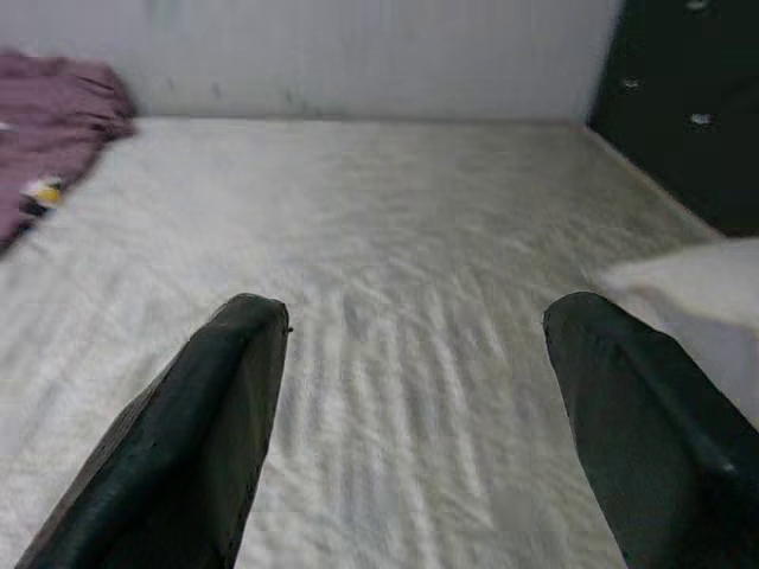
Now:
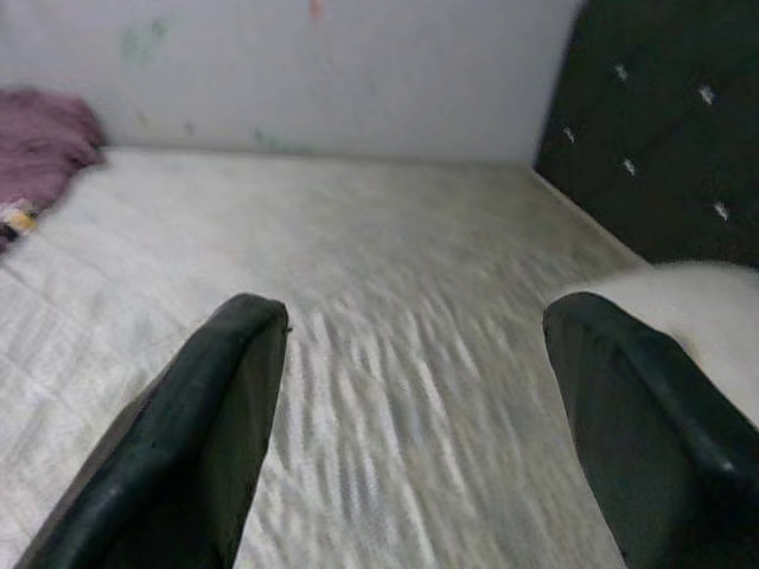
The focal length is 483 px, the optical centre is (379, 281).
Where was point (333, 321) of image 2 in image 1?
[352, 301]
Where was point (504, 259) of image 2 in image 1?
[546, 229]
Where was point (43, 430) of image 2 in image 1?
[50, 415]
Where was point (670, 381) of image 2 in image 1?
on the gripper
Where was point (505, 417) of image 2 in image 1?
[534, 413]
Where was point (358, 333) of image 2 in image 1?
[378, 314]
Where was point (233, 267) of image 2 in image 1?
[252, 241]
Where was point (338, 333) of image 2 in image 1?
[356, 314]
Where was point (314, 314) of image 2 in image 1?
[333, 293]
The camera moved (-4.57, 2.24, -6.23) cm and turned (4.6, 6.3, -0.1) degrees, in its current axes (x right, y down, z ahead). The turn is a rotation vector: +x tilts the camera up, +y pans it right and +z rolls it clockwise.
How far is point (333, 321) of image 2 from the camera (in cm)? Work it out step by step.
Match in image 1: (352, 301)
Lens distortion: small
Corrected for the turn = (352, 301) rotated by (-4.6, -6.3, 0.1) degrees = (298, 340)
Shift in x = 298 − 333 = -35 px
Pixels from centre = 298 − 379 = -81 px
Depth = (focal length × move right − pixels from centre × move ahead) ÷ shift = (483 × (-4.57) − (-81) × (-6.23)) ÷ (-35) = (-2207.31 − 504.63) ÷ (-35) = -2711.94 ÷ (-35) = 77.5 cm
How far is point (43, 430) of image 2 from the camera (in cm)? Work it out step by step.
Match in image 1: (50, 415)
Lens distortion: small
Corrected for the turn = (50, 415) rotated by (-4.6, -6.3, 0.1) degrees = (-46, 471)
Shift in x = -46 − 43 = -89 px
Pixels from centre = -46 − 379 = -425 px
Depth = (focal length × move right − pixels from centre × move ahead) ÷ shift = (483 × (-4.57) − (-425) × (-6.23)) ÷ (-89) = (-2207.31 − 2647.75) ÷ (-89) = -4855.06 ÷ (-89) = 54.6 cm
